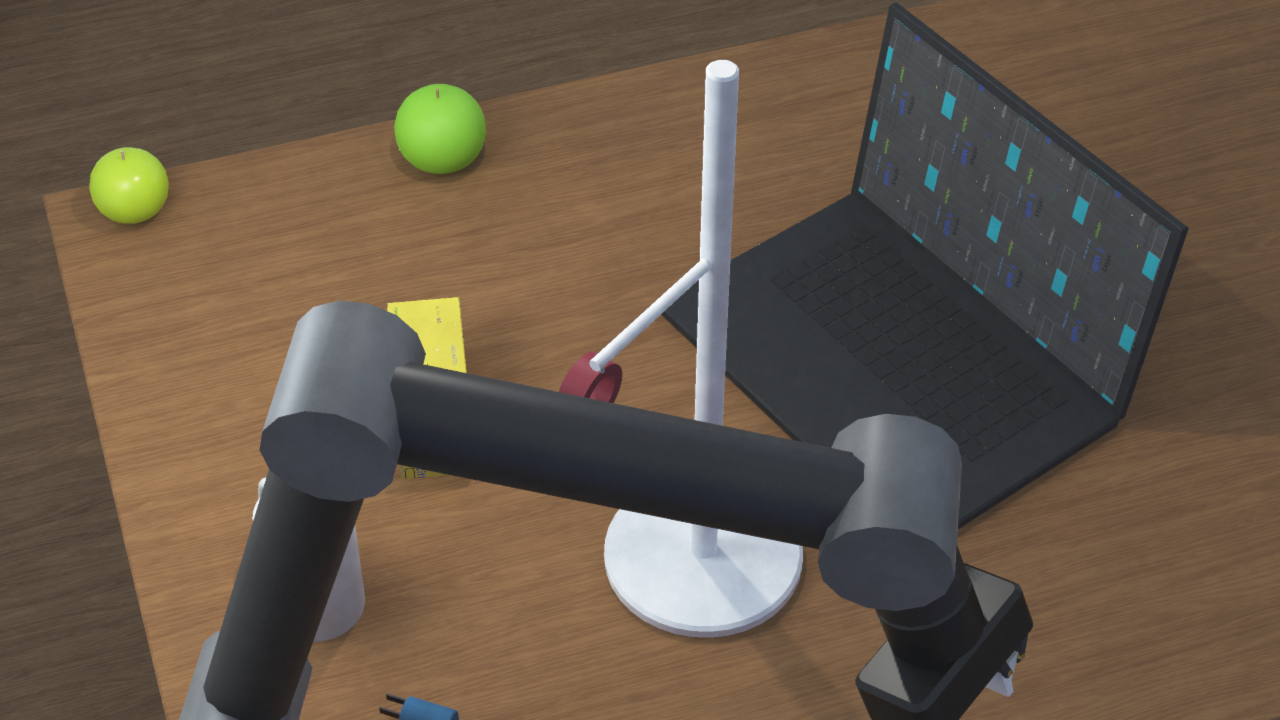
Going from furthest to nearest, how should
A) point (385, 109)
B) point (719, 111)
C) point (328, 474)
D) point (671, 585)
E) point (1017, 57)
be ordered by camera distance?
point (385, 109) → point (1017, 57) → point (671, 585) → point (719, 111) → point (328, 474)

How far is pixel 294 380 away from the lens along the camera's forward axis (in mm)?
1380

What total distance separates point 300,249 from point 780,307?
43.7 cm

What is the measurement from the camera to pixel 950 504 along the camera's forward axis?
1.420 metres

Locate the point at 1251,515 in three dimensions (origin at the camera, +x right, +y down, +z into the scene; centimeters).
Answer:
(50.1, 12.7, 196.2)

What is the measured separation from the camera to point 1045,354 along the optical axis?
2061mm

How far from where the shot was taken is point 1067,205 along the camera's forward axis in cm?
196.6

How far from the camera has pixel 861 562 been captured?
55.58 inches

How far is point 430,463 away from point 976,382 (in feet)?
2.494

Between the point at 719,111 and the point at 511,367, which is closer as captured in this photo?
the point at 719,111

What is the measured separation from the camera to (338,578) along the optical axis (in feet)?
6.000

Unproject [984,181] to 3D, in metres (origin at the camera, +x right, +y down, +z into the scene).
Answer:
(0.293, -0.152, 2.039)

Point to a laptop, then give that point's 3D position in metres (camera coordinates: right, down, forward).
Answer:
(955, 280), at (0.279, -0.070, 2.123)

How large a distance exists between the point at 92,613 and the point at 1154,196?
1431mm

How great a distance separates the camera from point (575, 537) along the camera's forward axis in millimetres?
1944

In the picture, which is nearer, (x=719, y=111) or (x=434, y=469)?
(x=434, y=469)

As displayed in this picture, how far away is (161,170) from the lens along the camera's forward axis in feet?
7.091

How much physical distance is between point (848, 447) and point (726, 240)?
25.6cm
